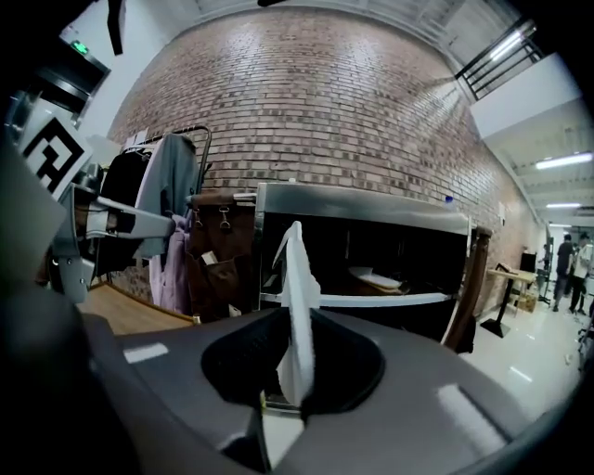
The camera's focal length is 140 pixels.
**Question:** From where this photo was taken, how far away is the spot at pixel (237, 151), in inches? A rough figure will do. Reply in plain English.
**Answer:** It's 31 inches away.

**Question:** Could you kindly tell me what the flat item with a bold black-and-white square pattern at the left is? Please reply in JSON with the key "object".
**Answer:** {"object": "fiducial marker"}

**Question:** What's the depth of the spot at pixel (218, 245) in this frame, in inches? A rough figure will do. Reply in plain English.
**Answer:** Depth: 16 inches.

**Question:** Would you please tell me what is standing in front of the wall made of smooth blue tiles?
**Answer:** The wall is actually brick rather than smooth blue tile, and a clothes rack and a metal-topped unit stand in front of it.

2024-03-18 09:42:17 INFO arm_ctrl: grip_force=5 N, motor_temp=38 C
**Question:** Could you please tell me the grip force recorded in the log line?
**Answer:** The recorded grip force is 5 N.

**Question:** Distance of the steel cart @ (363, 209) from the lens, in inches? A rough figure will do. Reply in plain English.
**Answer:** The depth is 13 inches.

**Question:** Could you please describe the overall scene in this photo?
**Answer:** This is a wide fisheye view of a bright indoor space with a tall brick wall. Clothes hang from a rack on the left, a metal-topped unit with open shelving stands in the middle, and a few people are in the background on the right. A dark gripper holding a thin white item fills the foreground.

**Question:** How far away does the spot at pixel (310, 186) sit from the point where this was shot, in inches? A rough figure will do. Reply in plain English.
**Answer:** The depth is 13 inches.

